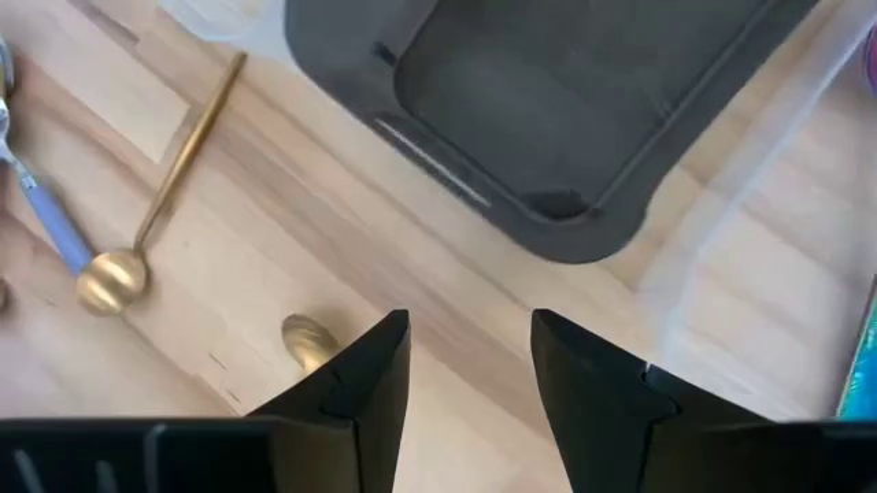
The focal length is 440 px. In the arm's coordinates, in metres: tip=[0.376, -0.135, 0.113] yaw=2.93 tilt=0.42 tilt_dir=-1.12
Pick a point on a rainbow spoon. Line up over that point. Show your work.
Rainbow spoon: at (866, 336)
Where the gripper would land: (517, 278)
Error right in the picture: about 0.151 m
Error up in the picture: about -0.023 m
Picture right, in the arm's axes = (cos(yaw), sin(yaw)) = (cos(2.93), sin(2.93)) = (-0.978, 0.210)
Picture up, in the arm's axes = (-sin(yaw), cos(yaw)) = (-0.210, -0.978)
Move = error right * picture right + error up * picture up = 0.151 * (-0.978, 0.210) + (-0.023) * (-0.210, -0.978) = (-0.143, 0.054) m
New position = tip + move = (0.376, -0.135) + (-0.143, 0.054) = (0.233, -0.081) m
Length of the move = sqrt((-0.143)^2 + 0.054^2) = 0.153 m
Lined up before moving (within 0.02 m)? 0.153 >= 0.02, so no
